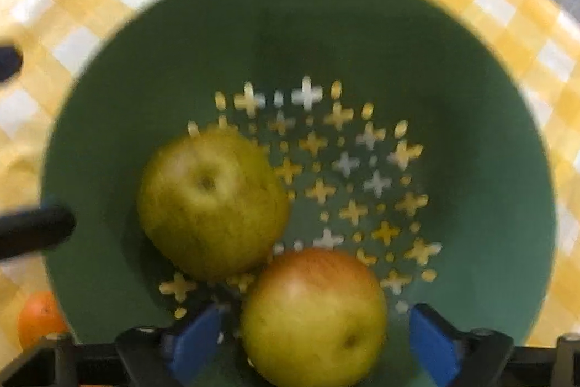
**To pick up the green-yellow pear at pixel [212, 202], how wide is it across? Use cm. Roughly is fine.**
~6 centimetres.

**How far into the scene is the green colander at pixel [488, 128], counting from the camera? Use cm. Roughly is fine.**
~17 centimetres.

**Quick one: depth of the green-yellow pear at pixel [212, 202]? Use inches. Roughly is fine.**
~6 inches.

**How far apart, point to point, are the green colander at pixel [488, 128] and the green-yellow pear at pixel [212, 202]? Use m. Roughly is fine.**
~0.12 metres.

